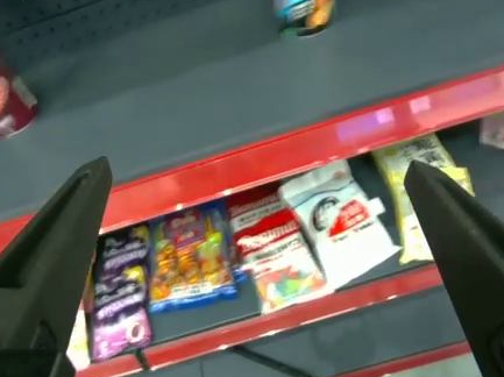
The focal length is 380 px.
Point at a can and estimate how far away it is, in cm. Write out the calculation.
Position in the image: (298, 13)
Endpoints: (275, 4), (333, 4)
Apparent size = 333 - 275 = 58 px
True size ≈ 6.1 cm
Depth = focal length * true size / apparent size = 380 * 6.1 / 58 = 40.0 cm
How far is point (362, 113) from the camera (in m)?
0.324
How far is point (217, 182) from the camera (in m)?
0.339
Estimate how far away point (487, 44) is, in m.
0.332
